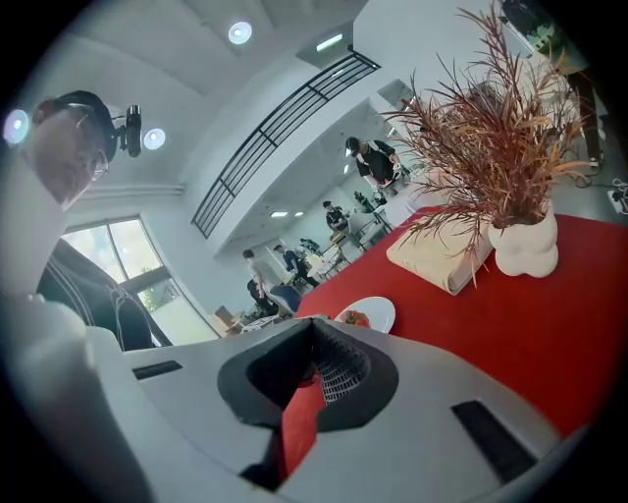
Work out how far point (348,195) is from the camera's viewpoint.

19.4 feet

Work out how far point (246,123) is from the camera's viewpoint.

8.7 feet

Work out how far point (448,233) is from the camera's viewpoint.

0.7 feet

Work out how far point (305,164) is from the camera's viewpoint.

11.7 feet

